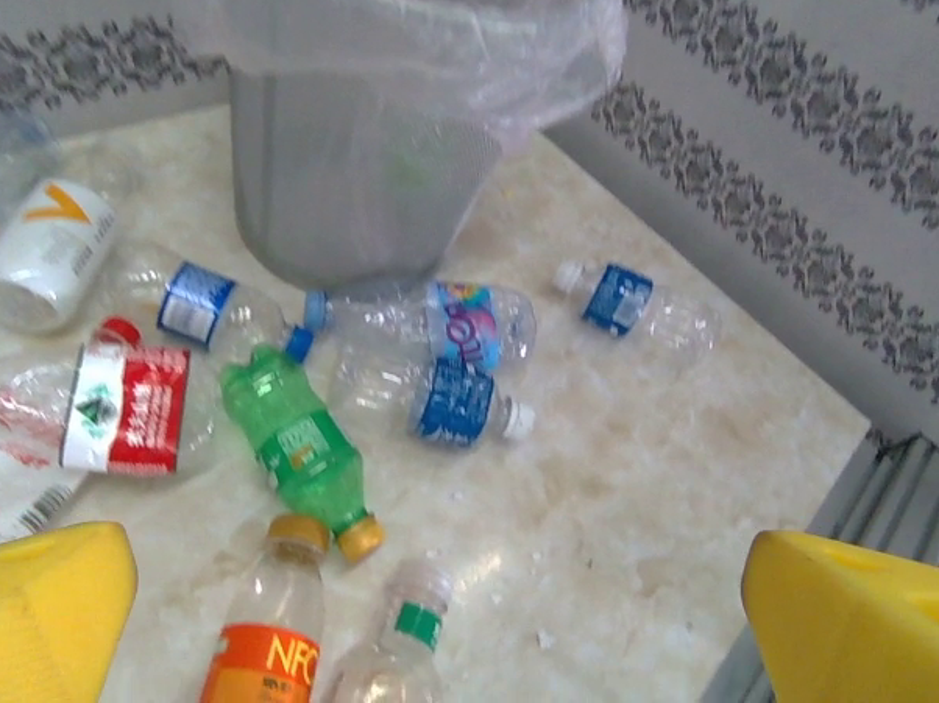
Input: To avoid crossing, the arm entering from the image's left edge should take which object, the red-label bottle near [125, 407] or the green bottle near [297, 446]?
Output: the red-label bottle
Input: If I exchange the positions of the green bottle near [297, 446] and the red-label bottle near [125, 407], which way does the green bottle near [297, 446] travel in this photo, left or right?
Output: left
